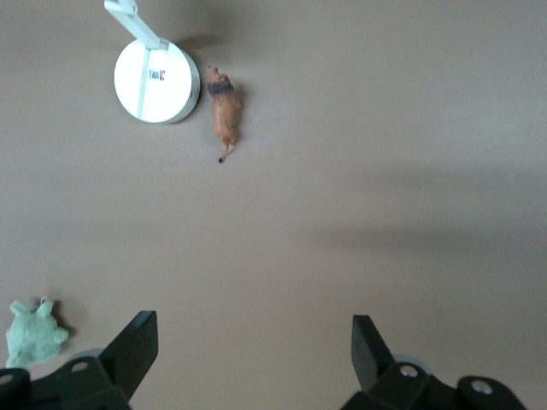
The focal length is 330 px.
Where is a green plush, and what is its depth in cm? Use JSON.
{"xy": [33, 333], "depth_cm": 56.7}
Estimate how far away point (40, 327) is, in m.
0.573
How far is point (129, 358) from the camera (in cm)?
12.3
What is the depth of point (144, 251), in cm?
56.0
